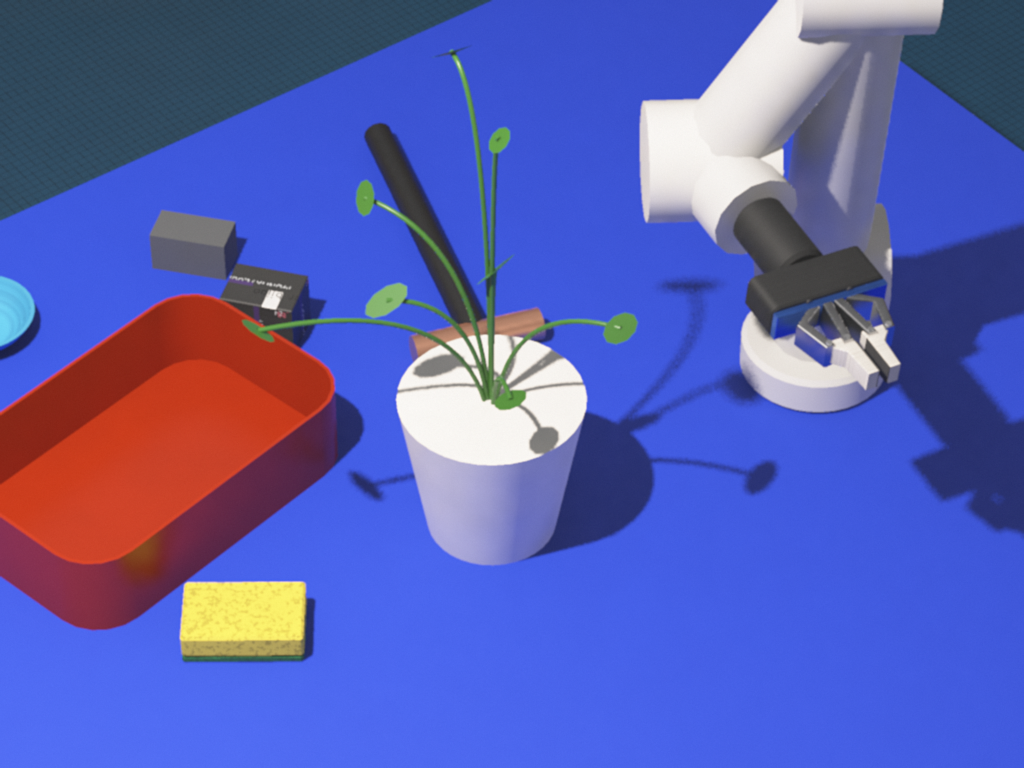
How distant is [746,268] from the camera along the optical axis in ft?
9.511

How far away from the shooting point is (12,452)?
8.839 feet

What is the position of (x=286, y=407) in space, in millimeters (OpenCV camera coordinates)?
(-183, 19, 2768)

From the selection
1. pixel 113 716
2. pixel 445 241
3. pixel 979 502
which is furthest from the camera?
pixel 445 241

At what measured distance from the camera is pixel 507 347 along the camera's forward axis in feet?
8.639

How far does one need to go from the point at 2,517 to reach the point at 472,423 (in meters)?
0.362

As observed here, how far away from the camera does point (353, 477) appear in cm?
271.3

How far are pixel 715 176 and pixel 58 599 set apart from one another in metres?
0.590

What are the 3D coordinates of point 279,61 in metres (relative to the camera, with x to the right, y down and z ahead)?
(-0.283, -0.393, 4.158)

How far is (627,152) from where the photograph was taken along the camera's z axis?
3.012 meters

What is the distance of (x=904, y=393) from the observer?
9.141 ft

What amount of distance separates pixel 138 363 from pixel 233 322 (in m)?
0.085

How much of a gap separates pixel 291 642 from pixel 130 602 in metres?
0.131

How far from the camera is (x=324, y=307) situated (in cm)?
286.1

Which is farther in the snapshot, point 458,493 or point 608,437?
point 608,437

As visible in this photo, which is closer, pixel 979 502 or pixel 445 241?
pixel 979 502

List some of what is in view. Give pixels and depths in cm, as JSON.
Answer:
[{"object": "box", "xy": [270, 298], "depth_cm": 279.3}, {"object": "block", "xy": [193, 245], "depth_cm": 286.7}]

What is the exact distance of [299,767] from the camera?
2.493 meters
